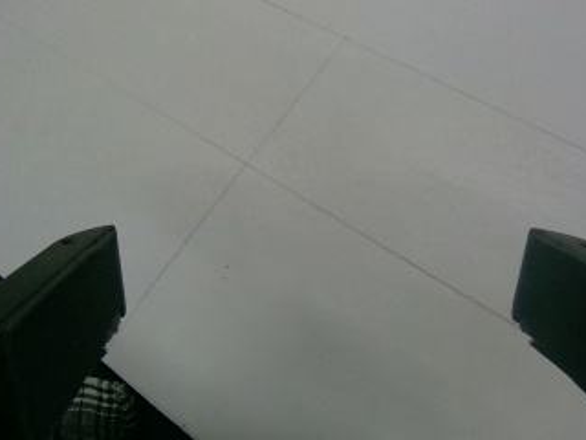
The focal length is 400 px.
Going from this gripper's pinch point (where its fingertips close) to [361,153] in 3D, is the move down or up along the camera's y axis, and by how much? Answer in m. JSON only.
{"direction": "up", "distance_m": 0.041}

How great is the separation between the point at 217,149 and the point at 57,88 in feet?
0.334

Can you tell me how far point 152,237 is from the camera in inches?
7.32

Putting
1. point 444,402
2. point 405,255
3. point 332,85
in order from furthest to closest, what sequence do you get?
point 332,85
point 405,255
point 444,402

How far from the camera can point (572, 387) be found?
16.2cm

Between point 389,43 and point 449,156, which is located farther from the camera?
point 389,43

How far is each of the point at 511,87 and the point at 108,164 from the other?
21.1cm

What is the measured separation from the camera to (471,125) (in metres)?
0.201

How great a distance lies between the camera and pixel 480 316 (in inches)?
6.73

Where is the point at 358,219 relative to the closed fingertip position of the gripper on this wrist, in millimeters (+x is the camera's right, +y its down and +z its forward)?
(25, -9, 74)

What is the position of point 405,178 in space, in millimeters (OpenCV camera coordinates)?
(54, -20, 193)

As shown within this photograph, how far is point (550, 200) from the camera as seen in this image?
18.7 cm

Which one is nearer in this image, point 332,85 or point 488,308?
point 488,308

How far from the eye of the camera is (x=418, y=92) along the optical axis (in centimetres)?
20.8

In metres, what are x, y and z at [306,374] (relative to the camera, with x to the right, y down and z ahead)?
(0.006, 0.064, 0.165)

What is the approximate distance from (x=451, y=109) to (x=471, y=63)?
0.032 m

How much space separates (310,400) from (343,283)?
0.050 meters

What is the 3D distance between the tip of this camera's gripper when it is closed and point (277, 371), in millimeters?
77

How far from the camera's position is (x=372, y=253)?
0.181 metres

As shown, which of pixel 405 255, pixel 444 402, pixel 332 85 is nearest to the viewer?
pixel 444 402

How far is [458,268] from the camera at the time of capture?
0.178 metres

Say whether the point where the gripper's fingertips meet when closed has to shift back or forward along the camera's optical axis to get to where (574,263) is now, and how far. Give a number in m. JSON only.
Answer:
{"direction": "back", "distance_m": 0.037}

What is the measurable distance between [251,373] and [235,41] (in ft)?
0.576

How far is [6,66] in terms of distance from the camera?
0.223 metres

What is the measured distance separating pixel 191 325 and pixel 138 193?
0.232 feet

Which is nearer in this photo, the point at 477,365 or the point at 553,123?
the point at 477,365

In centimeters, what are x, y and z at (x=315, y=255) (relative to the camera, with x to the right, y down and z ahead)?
(1.0, 1.6, 18.1)
